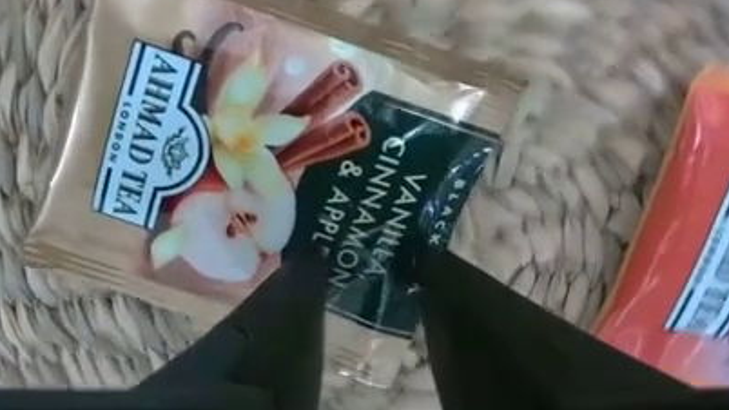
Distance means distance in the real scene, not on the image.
1. Can you measure point (359, 292) to point (437, 122)?
~36 millimeters
2. In the actual world, point (356, 307) is how far from point (595, 58)?
~64 millimeters
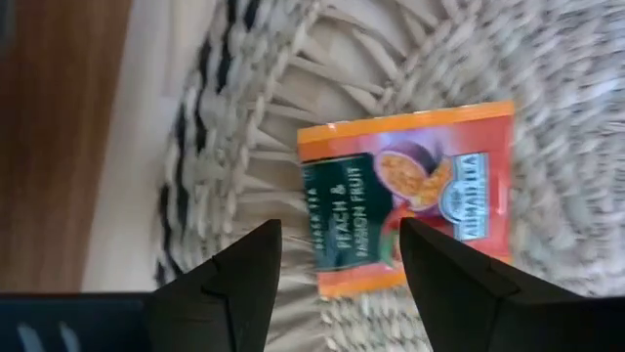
3. Can you measure point (322, 284) to point (285, 54)?
~88 millimeters
4. In the actual world, point (351, 137) is how far from point (582, 24)?
~91 millimeters
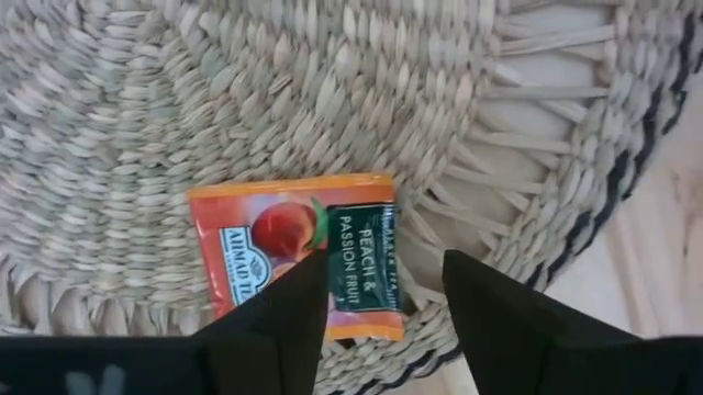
5. Can you measure point (42, 222) to point (75, 314)?
~43 millimeters
6. In the actual world, point (409, 379) is how far from point (589, 226)?
~88 millimeters
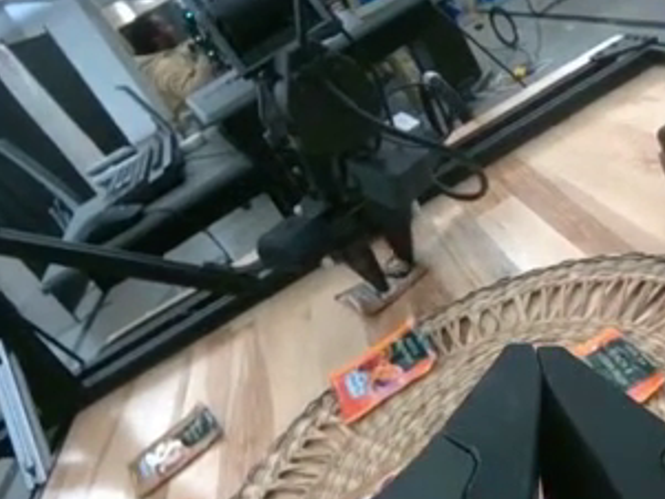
7. Can you measure point (504, 140) to point (29, 140)?
~3454 millimeters
8. In the actual world, point (109, 14) is how far from point (537, 385)?
~4836 millimeters
